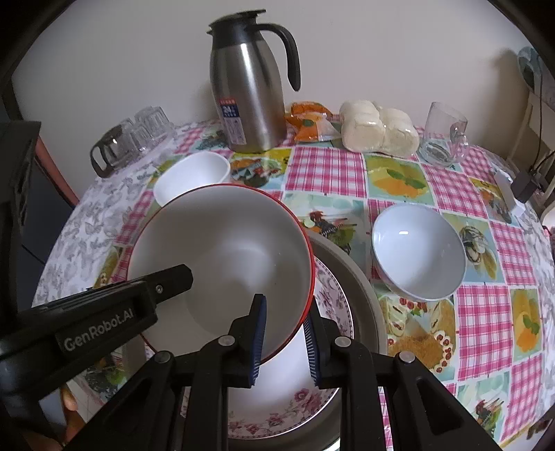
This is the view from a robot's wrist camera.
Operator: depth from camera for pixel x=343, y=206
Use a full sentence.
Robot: Relative to the camera, pixel x=343, y=206 sits at a depth of 284 millimetres.
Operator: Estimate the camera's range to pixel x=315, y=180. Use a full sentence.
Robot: Pixel x=315, y=180 has a depth from the camera of 313 millimetres.
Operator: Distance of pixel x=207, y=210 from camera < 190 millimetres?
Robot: yes
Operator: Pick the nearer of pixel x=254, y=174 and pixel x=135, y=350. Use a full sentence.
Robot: Of pixel x=254, y=174 and pixel x=135, y=350, the one in front from the camera's view is pixel x=135, y=350.
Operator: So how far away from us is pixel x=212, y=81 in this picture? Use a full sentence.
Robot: In this image, the depth of pixel x=212, y=81 is roughly 274 millimetres.
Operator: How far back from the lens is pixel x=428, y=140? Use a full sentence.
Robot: From the viewpoint of this photo, pixel x=428, y=140 is 306 millimetres away.
